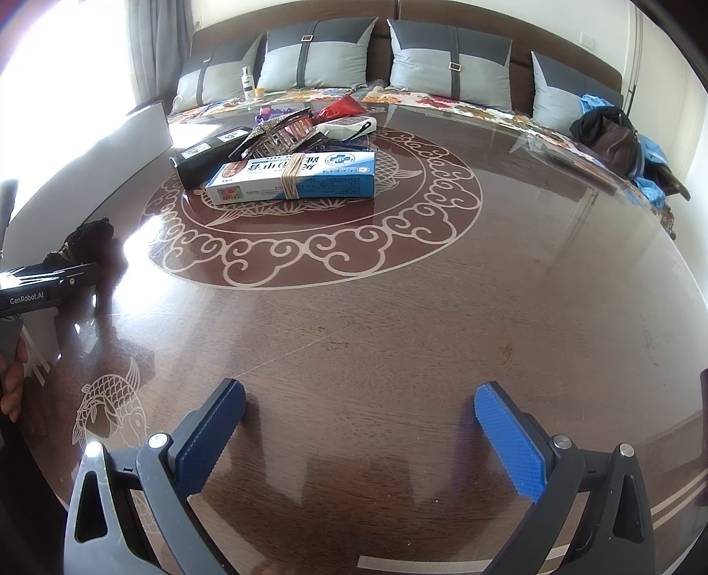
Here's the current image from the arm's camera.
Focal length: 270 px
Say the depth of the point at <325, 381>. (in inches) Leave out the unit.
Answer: 4.7
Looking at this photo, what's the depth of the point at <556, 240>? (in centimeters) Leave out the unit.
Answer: 18.6
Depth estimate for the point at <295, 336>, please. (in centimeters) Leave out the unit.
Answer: 13.3
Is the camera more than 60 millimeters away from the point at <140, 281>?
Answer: Yes.
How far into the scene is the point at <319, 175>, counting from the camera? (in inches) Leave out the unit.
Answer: 7.4
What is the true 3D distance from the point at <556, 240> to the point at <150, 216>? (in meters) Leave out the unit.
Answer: 0.390
